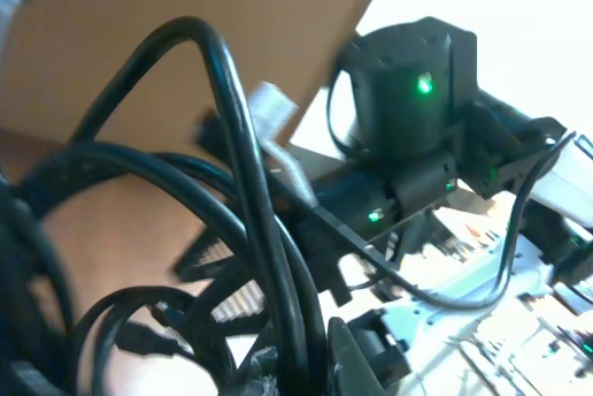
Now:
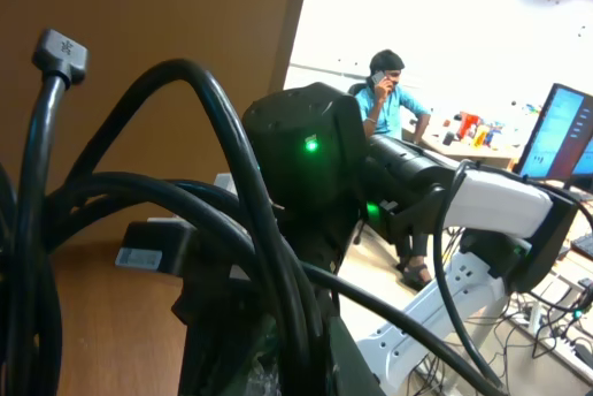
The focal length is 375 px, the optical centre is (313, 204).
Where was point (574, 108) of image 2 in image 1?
hidden
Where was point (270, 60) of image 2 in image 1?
[342, 20]
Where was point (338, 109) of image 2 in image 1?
moved
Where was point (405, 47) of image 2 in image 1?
hidden
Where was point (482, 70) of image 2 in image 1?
hidden
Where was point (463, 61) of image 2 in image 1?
hidden
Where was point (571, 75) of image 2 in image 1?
hidden
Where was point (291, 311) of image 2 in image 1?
on the gripper
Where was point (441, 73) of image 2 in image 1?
hidden
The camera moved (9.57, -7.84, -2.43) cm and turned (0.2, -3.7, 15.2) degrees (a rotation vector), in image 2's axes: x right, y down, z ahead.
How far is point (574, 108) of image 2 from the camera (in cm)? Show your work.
Match in image 1: hidden, so can't triangulate
Estimated depth ≈ 145.9 cm
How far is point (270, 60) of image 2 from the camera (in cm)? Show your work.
Match in image 1: (342, 20)
Lens distortion: small
Without the rotation = (342, 20) rotated by (-0.2, 3.7, -15.2) degrees = (317, 17)
Disparity in x = 317 − 270 = 47 px
Pixels from centre = 317 − 313 = 4 px
Depth = (focal length × move right − pixels from centre × move ahead) ÷ disparity = (375 × 9.57 − 4 × (-2.43)) ÷ 47 = (3588.75 − (-9.72)) ÷ 47 = 3598.47 ÷ 47 = 76.6 cm
